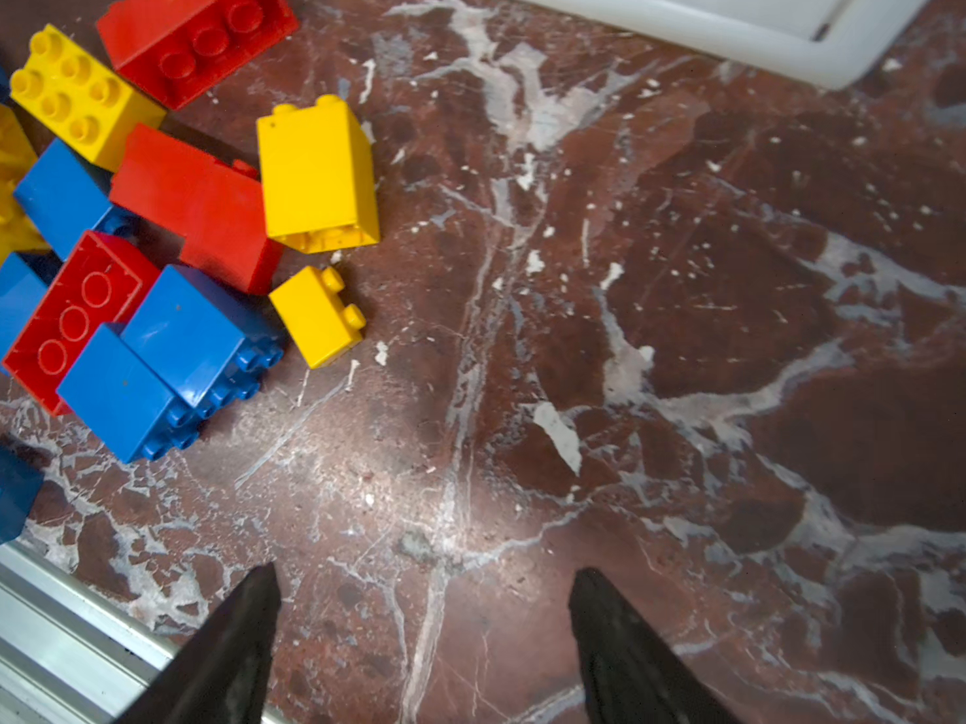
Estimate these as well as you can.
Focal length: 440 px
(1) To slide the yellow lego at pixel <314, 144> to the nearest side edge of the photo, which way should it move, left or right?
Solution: Left.
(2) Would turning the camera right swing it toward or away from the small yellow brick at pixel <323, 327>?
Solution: Away from.
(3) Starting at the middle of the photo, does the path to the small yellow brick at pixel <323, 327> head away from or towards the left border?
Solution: Towards.
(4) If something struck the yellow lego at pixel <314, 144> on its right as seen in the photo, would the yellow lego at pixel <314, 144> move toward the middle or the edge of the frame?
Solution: The edge.
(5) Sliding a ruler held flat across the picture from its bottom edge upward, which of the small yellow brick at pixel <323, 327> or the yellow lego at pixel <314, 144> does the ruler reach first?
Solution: The small yellow brick.
